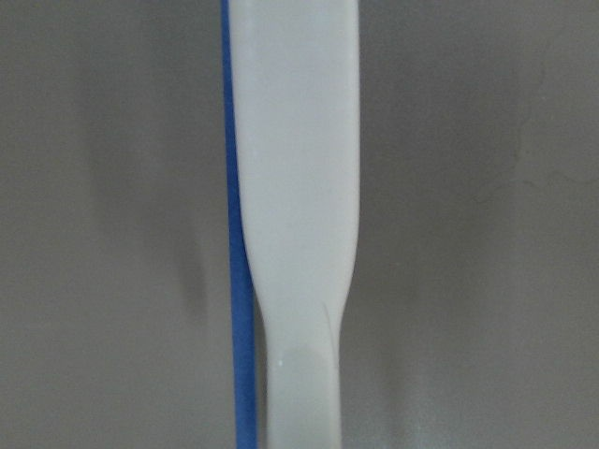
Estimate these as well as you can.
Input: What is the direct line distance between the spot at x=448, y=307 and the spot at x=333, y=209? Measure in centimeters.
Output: 9.8
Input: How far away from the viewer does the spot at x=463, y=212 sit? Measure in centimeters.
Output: 18.6
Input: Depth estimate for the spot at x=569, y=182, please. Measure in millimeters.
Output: 183
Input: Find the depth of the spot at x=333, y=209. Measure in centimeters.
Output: 12.3
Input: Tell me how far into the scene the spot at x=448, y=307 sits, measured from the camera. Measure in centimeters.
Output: 19.2
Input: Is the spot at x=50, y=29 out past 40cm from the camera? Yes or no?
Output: no
